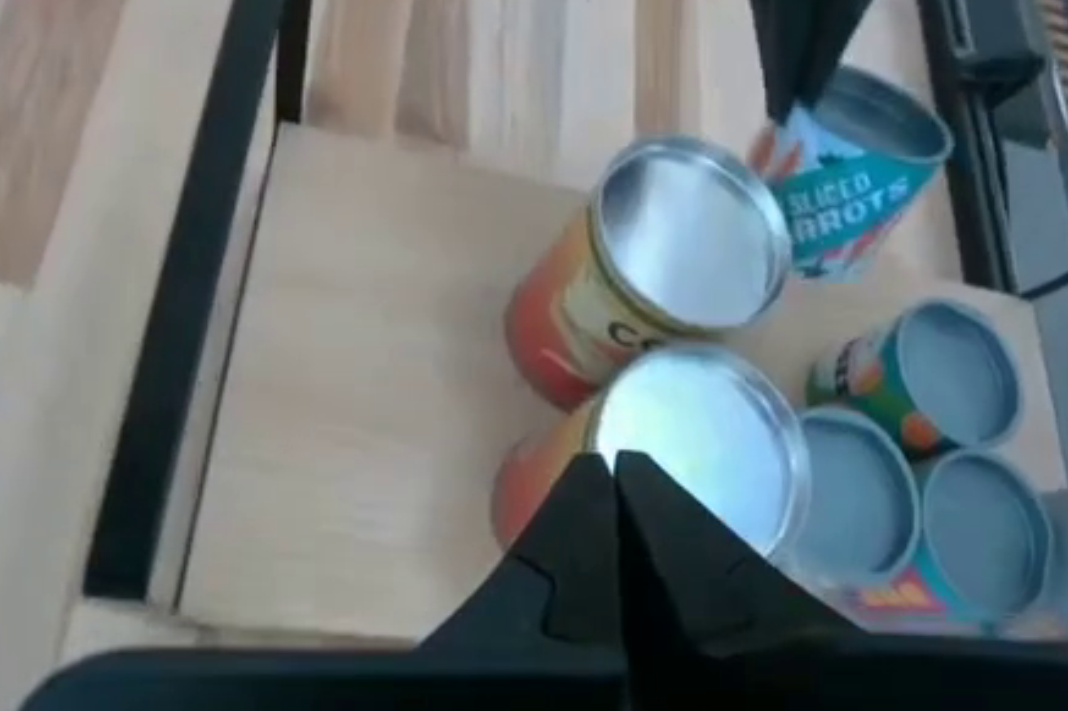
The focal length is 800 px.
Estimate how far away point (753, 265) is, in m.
0.251
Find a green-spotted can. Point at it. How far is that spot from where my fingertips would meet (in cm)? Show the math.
Where the fingertips would meet: pixel (601, 491), depth ~ 10.9 cm
Green-spotted can: pixel (920, 375), depth ~ 31.6 cm
Ahead = object depth - fingertip depth = 31.6 - 10.9 = 20.7 cm
Right of the fingertips ~ 14.7 cm
Down from the fingertips ~ -1.1 cm
Total distance = sqrt(ahead**2 + right**2 + down**2) = sqrt(20.7**2 + 14.7**2 + (-1.1)**2) = 25.4 cm
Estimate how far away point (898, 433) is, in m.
0.314
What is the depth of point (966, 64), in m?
0.533
